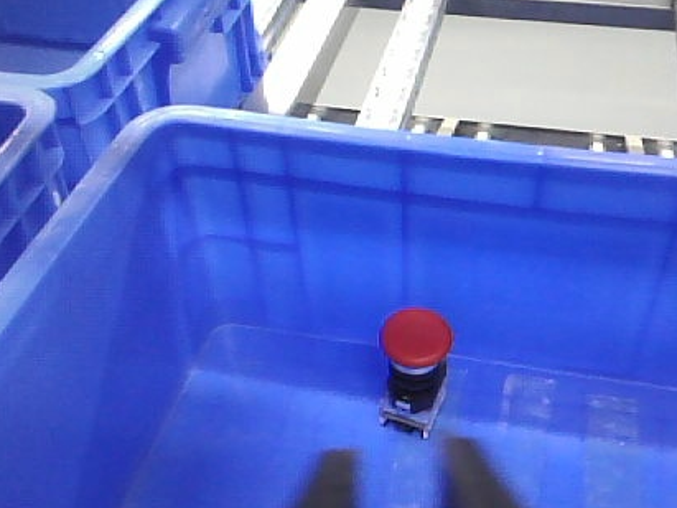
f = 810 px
Query: What gripper opening do I need for the red button @ (415, 333)? Measure in centimetres.
Result: 3.7
Query: depth of the red button @ (415, 333)
Measure in centimetres.
Result: 42.9
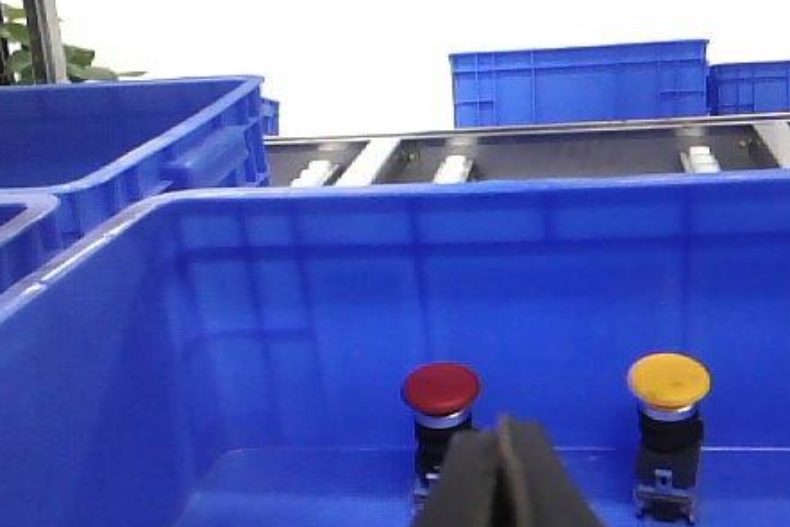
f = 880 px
Query: What gripper opening do I need for the yellow button @ (669, 381)? Measure in centimetres.
Result: 3.8
Query: depth of the red button @ (442, 388)
Measure in centimetres.
Result: 43.0
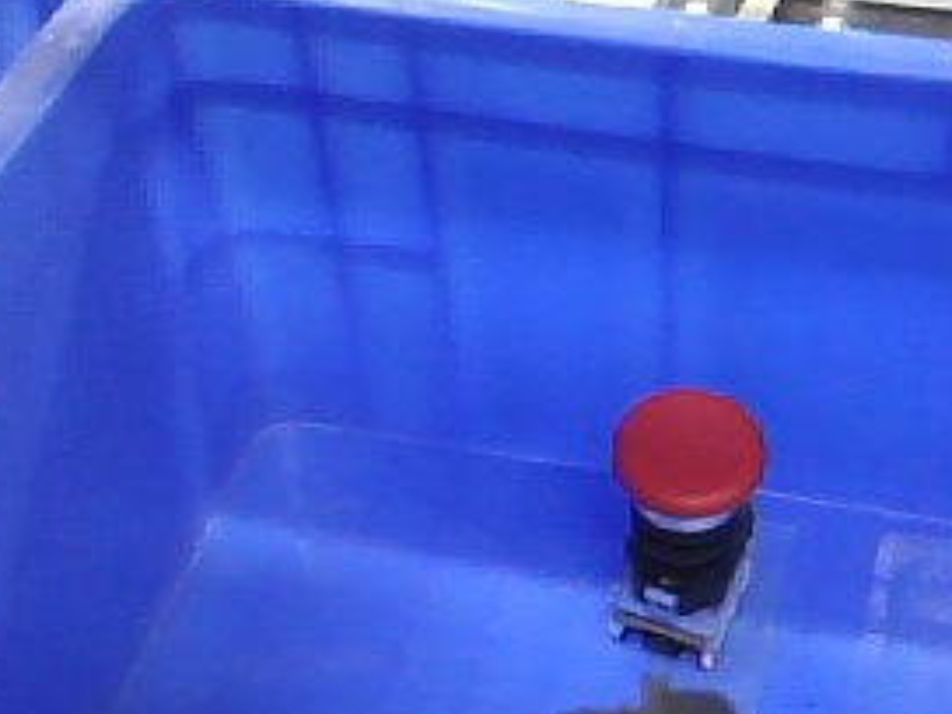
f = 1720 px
Query: depth of the red button @ (687, 446)
Measure in centimetres.
Result: 42.6
